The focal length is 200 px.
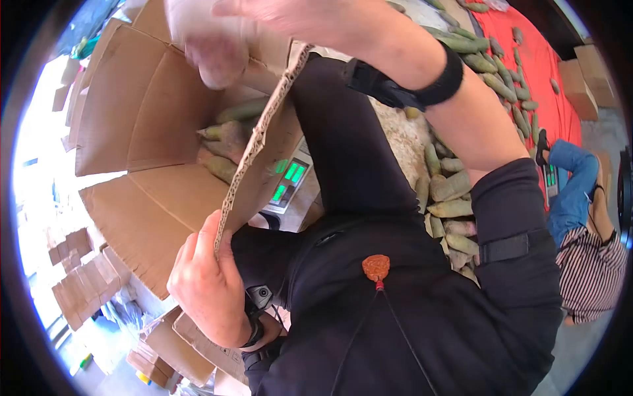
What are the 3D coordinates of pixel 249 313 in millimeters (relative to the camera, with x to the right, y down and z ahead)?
(-101, 152, 224)

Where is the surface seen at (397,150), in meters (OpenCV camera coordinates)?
(0.259, -0.174, 0.697)

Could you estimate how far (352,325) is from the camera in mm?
174

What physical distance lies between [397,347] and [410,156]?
2.268 ft

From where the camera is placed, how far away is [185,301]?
0.135 metres

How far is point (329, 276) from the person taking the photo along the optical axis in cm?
27.9

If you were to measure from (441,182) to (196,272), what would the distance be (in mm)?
718

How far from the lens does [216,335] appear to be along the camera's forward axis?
144 millimetres

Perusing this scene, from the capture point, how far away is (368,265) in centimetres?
23.8

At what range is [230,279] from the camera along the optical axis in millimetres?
164

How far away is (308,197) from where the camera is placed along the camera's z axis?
2.361 feet

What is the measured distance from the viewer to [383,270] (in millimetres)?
227

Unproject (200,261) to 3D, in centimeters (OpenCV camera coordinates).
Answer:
(-10.5, 5.3, 14.1)

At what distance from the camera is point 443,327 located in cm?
12.6
